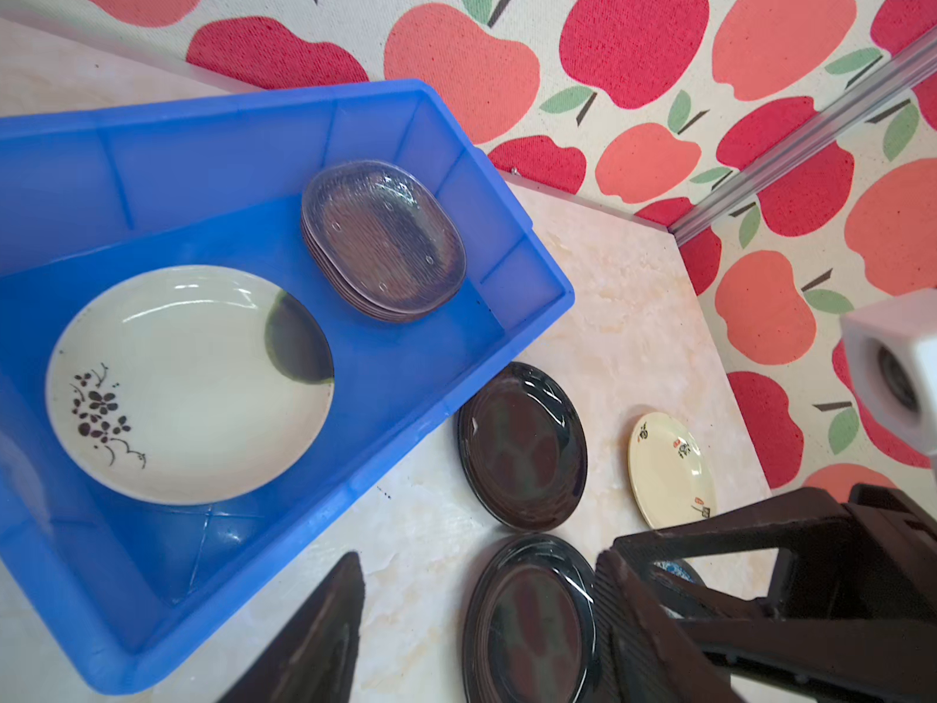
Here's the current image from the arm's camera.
- Were the blue plastic bin at pixel column 74, row 201 exchanged with an item placed at the very middle of the picture, in which direction, right or left, would the blue plastic bin at pixel column 74, row 201 be carried?
- right
- If this photo were printed on thin paper, held up to a light and viewed from the back, on which side would the blue plastic bin at pixel column 74, row 201 be: right or left?
- right
